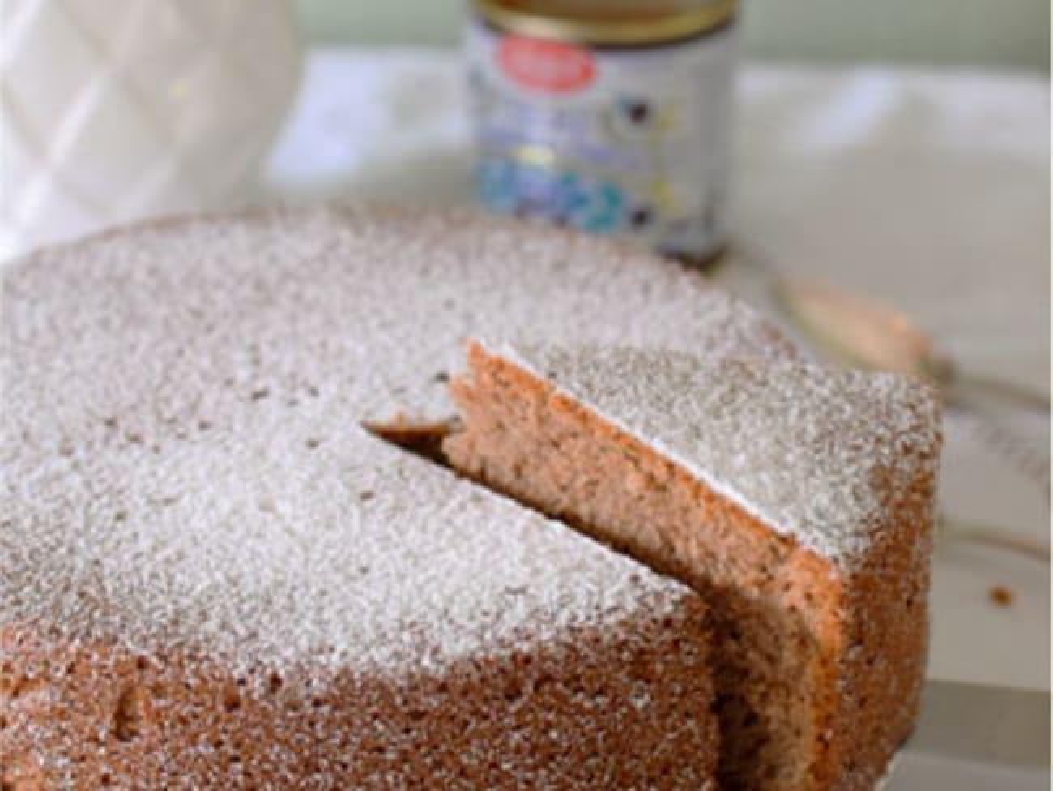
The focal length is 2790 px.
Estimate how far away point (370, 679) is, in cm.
59.7
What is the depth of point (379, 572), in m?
0.619
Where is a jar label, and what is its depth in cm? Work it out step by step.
Position in the image: (606, 135)
Edge pixels: (473, 99), (726, 167)
Size in pixels = sqrt((726 - 473)^2 + (167 - 99)^2) = 262 px
Actual size: about 7.7 cm
Depth = focal length * actual size / size in pixels = 2790 * 7.7 / 262 = 82.0 cm
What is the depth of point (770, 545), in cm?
61.4
